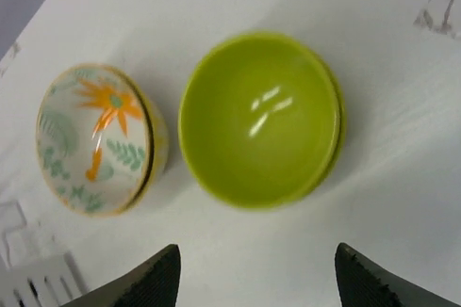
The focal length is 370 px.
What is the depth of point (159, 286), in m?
0.118
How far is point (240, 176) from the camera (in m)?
0.270
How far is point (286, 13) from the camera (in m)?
0.281
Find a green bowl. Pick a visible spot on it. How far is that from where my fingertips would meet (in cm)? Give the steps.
Where the fingertips would meet: at (258, 243), depth ~ 14.9 cm
Green bowl: at (259, 113), depth ~ 27.4 cm
Forward = object depth - fingertip depth = 27.4 - 14.9 = 12.5 cm
Right of the fingertips ~ 0.0 cm
Down from the fingertips ~ -8.1 cm
Straight-line distance = sqrt(forward**2 + right**2 + down**2) = sqrt(12.5**2 + 0.0**2 + (-8.1)**2) = 14.9 cm
